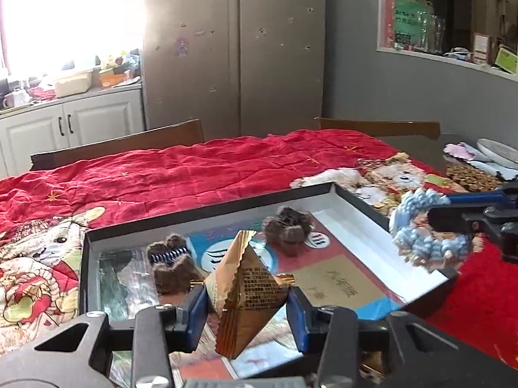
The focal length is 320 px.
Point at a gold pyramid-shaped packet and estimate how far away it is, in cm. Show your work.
Location: (245, 294)
Opposite edges: (210, 274), (272, 316)
Apparent size = sqrt((272 - 210)**2 + (316 - 274)**2) = 75 px
True size ~ 3.4 cm
Distance = focal length * true size / apparent size = 320 * 3.4 / 75 = 14.5 cm
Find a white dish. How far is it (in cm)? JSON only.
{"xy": [500, 153], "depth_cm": 65.7}
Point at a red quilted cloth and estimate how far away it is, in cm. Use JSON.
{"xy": [137, 183], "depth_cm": 49.3}
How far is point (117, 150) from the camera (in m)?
0.761
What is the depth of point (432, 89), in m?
0.993
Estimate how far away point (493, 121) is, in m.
0.767
